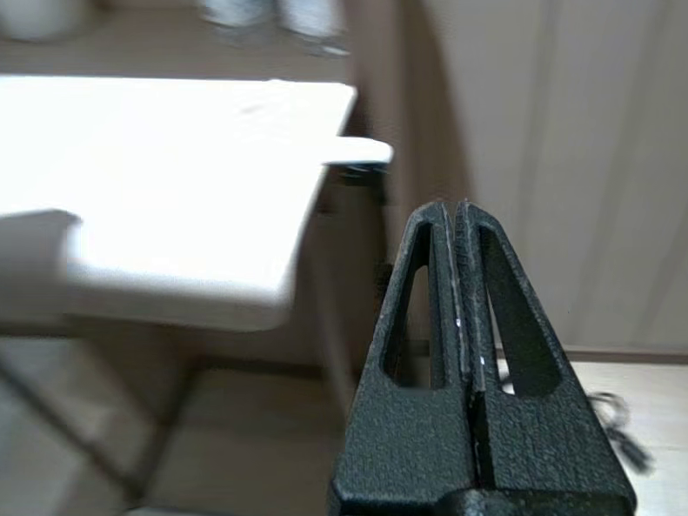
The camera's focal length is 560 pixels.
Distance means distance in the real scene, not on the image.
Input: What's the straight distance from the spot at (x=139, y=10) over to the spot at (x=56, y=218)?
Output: It's about 13.2 in.
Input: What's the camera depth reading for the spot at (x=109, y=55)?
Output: Maybe 22.5 in.
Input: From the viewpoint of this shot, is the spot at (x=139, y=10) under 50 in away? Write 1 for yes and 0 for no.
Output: 1
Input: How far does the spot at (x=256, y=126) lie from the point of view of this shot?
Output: Somewhere near 18.0 in.
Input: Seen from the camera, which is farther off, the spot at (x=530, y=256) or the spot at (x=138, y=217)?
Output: The spot at (x=530, y=256), it's more distant.
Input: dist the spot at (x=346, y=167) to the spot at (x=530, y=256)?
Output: Straight line: 21.4 in.
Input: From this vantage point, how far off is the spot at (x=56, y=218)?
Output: Roughly 16.1 in.
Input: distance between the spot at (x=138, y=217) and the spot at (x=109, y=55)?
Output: ~10.1 in
